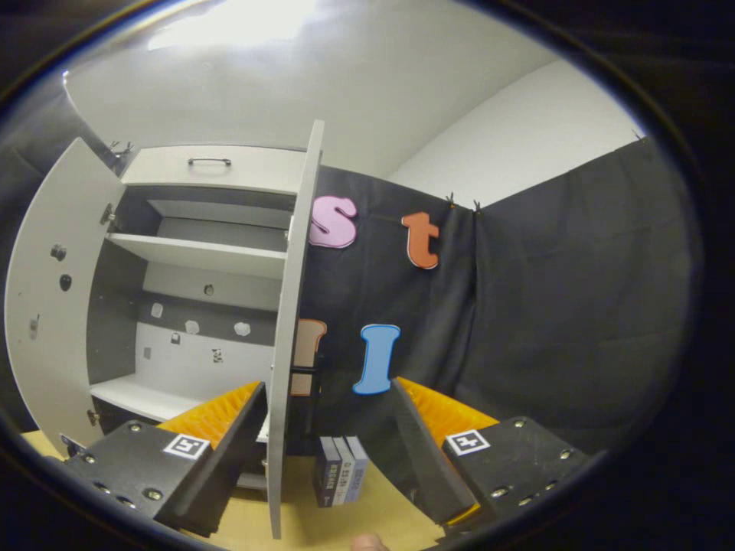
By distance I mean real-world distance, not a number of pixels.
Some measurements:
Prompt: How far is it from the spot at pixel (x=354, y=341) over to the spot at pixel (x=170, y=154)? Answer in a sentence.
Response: The spot at pixel (x=170, y=154) lies at a distance from the spot at pixel (x=354, y=341) of about 87.3 centimetres.

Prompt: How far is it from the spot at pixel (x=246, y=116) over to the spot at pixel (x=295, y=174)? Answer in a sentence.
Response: The spot at pixel (x=295, y=174) lies at a distance from the spot at pixel (x=246, y=116) of about 136.3 centimetres.

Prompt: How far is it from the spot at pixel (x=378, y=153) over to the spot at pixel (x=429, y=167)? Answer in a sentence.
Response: The spot at pixel (x=429, y=167) lies at a distance from the spot at pixel (x=378, y=153) of about 44.9 centimetres.

